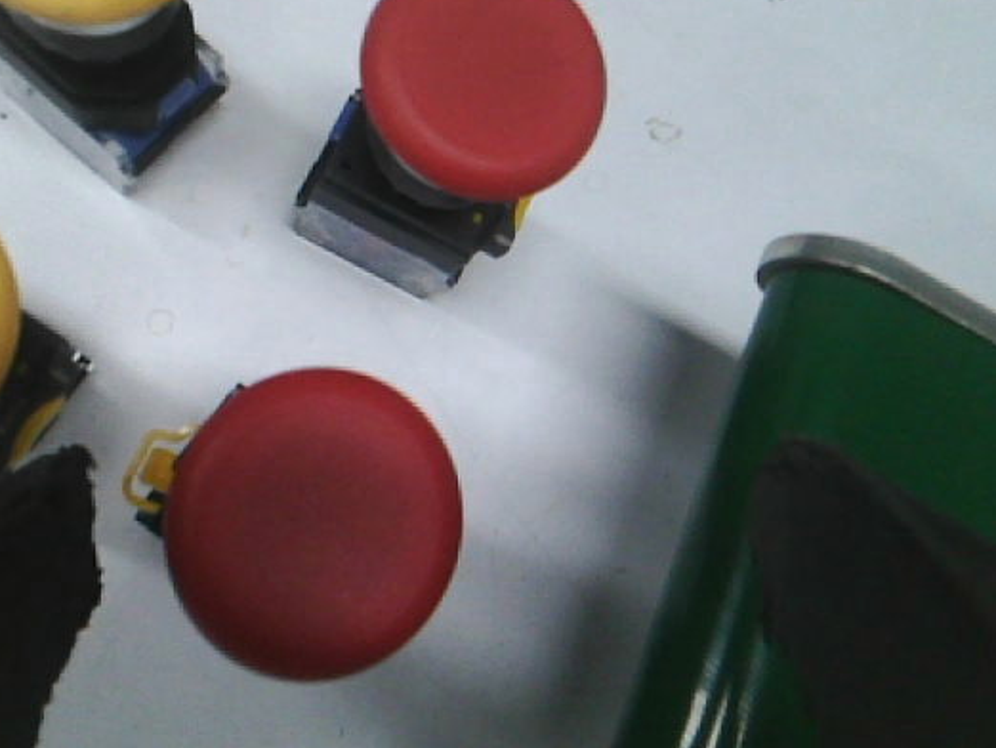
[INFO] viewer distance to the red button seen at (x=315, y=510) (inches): 4.7
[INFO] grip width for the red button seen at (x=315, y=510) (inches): 1.5
